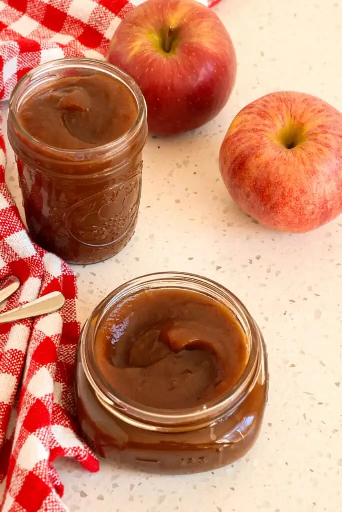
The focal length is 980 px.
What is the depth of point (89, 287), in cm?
55.3
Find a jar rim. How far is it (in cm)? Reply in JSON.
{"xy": [168, 414], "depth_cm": 44.3}
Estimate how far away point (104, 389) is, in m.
0.453
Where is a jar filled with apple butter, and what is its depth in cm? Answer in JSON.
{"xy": [79, 156], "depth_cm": 49.3}
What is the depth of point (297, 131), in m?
0.567
